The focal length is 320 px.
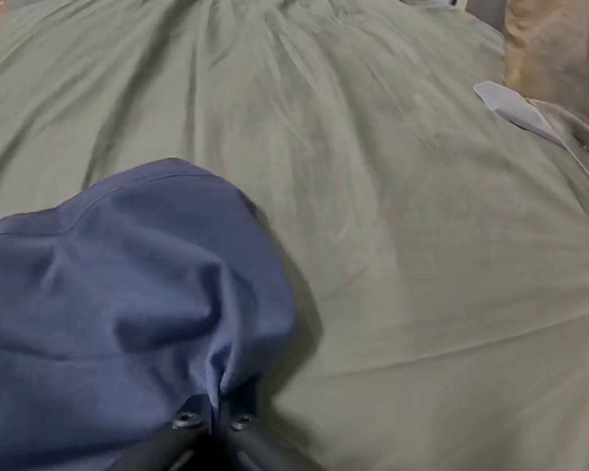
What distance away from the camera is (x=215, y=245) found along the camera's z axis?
13.1 centimetres

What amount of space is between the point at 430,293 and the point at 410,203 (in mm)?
53

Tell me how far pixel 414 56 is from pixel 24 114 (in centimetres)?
38.1

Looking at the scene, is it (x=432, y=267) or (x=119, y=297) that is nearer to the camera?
(x=119, y=297)

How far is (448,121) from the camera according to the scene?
0.764 feet

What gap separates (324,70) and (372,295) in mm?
196

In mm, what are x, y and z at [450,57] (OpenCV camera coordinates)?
(204, -218, 334)

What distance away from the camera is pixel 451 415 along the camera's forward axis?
112 millimetres

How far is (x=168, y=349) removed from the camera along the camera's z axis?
4.31 inches

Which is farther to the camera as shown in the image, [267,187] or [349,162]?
[349,162]

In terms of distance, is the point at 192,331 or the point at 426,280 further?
the point at 426,280

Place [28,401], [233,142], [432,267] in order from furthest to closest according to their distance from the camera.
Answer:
[233,142] > [432,267] > [28,401]

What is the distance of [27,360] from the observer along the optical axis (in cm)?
9.3

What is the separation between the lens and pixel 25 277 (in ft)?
0.353

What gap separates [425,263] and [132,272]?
0.448ft

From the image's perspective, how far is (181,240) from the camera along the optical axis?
0.129 m

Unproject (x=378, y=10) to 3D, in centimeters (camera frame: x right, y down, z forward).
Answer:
(14.8, -34.1, 40.9)

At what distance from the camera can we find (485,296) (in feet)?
0.485

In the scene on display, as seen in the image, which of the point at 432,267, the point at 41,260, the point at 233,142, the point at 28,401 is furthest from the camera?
the point at 233,142

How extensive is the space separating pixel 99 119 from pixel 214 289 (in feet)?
0.494

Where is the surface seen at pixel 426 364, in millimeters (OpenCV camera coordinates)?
(59, 52, 123)

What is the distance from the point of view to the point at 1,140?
15.7cm

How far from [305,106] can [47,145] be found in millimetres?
175
